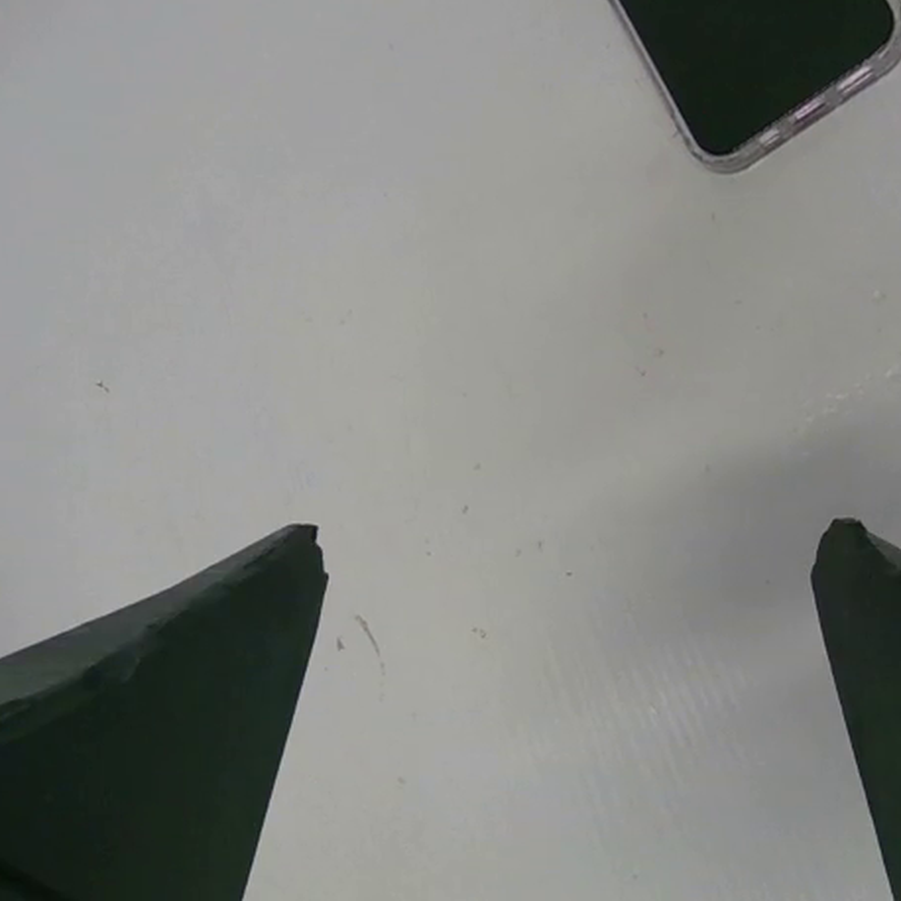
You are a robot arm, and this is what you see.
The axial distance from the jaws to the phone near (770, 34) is 197 mm.
